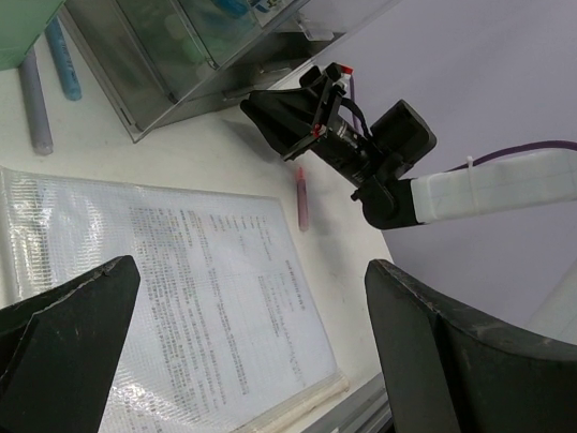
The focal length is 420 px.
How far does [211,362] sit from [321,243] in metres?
0.27

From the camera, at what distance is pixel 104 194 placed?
1.070 ft

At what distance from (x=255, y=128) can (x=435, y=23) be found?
0.47m

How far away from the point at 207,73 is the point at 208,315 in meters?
0.20

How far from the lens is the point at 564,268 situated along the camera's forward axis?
2.287 feet

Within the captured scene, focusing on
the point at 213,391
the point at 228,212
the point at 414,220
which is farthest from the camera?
the point at 414,220

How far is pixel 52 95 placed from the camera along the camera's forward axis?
326mm

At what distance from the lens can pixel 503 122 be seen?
744 mm

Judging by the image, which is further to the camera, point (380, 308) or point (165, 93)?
point (165, 93)

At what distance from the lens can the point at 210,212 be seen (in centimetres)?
42.0

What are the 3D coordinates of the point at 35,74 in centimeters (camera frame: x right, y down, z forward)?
(-19.3, -10.9, 31.0)

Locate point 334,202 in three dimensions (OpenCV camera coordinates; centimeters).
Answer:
(7.1, -2.3, 66.7)

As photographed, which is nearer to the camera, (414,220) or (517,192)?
(517,192)

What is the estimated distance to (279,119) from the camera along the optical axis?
48.6cm

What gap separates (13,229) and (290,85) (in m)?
0.54

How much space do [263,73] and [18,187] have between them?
28.7 cm

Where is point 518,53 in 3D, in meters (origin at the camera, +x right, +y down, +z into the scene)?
(0.389, -0.277, 0.733)

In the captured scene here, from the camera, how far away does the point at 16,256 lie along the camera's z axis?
0.830 feet

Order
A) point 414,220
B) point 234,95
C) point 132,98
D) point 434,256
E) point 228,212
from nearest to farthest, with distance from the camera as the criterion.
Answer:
point 132,98 < point 228,212 < point 234,95 < point 414,220 < point 434,256

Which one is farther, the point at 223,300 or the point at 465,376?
the point at 223,300

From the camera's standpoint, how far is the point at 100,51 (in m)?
0.37

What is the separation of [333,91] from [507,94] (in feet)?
1.28

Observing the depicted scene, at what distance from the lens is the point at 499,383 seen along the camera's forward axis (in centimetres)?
6.5
